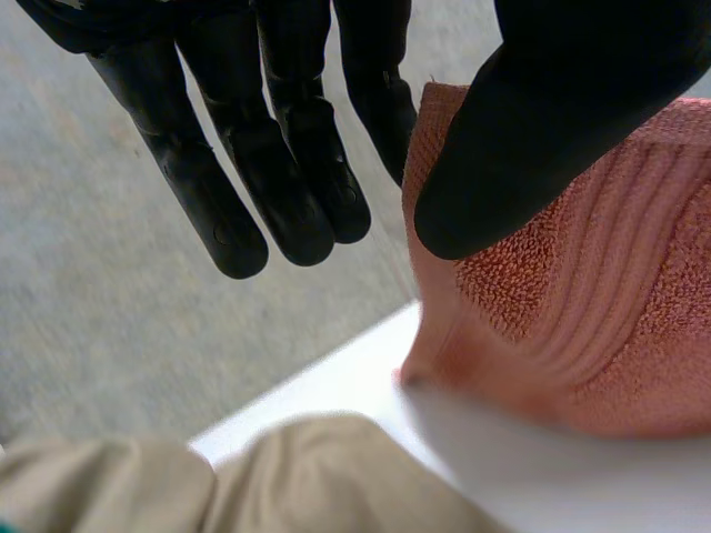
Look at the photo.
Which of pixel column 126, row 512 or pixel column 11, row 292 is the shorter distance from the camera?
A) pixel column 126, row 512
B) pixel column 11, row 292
A)
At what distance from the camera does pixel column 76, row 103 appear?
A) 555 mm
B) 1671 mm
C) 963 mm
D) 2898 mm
A)
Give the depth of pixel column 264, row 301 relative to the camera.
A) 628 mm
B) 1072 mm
A)
